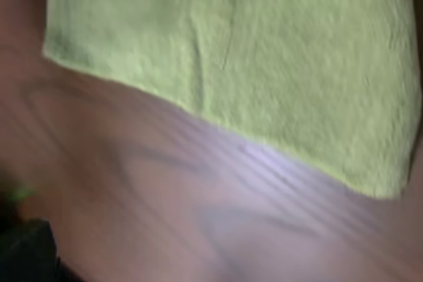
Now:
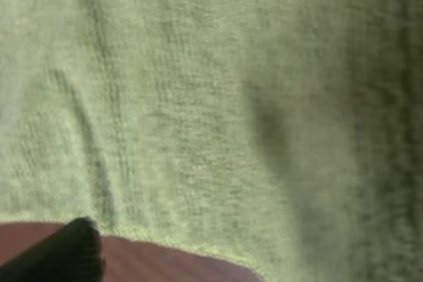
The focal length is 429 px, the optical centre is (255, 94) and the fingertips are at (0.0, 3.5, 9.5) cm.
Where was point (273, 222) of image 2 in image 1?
[311, 137]
